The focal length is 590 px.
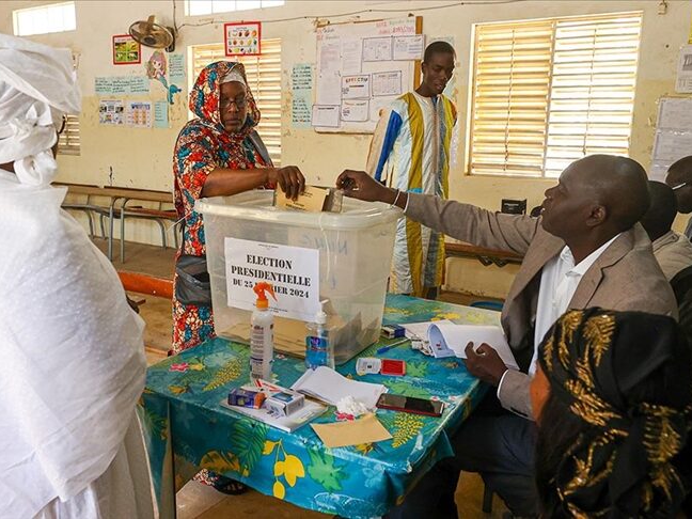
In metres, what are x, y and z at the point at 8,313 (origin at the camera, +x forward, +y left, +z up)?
(1.08, 0.63, -0.10)

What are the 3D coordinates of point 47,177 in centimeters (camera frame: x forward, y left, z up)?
(114, 58, 16)

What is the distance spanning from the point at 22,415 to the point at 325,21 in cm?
470

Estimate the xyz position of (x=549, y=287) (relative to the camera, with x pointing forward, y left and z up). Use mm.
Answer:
(1929, -662, -92)

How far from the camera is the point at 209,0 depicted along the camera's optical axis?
5769mm

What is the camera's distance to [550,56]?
4458mm

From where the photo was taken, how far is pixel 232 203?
1.95m

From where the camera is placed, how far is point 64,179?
7340 mm

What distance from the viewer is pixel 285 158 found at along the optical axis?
568cm

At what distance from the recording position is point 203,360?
1750 millimetres

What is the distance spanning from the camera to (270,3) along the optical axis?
5.43 m

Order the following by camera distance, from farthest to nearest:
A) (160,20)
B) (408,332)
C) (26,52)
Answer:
(160,20) > (408,332) > (26,52)

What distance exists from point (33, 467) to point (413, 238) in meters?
2.52

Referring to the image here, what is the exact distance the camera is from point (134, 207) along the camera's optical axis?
6550 mm

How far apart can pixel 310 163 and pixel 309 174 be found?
103mm

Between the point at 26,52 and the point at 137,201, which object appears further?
the point at 137,201

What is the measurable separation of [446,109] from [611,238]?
2054 mm

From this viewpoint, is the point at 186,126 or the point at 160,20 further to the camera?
the point at 160,20

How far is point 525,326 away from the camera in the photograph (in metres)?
1.96

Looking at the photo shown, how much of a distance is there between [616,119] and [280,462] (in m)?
3.98

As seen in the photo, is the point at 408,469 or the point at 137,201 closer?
the point at 408,469

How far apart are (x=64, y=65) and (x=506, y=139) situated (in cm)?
408

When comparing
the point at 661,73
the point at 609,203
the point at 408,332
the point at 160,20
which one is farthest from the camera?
the point at 160,20
